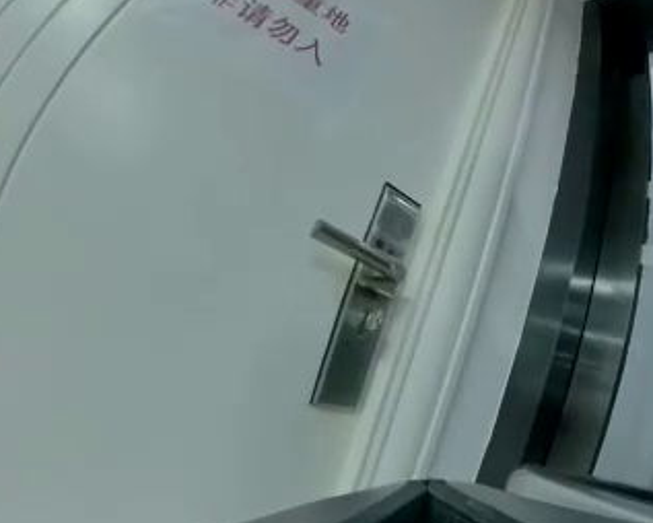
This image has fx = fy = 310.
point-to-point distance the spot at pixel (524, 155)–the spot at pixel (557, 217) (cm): 16
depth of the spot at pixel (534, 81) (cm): 55
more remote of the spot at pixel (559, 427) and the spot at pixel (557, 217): spot at pixel (557, 217)
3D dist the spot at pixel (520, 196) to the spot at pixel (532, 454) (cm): 51
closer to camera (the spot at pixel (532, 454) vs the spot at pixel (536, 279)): spot at pixel (532, 454)
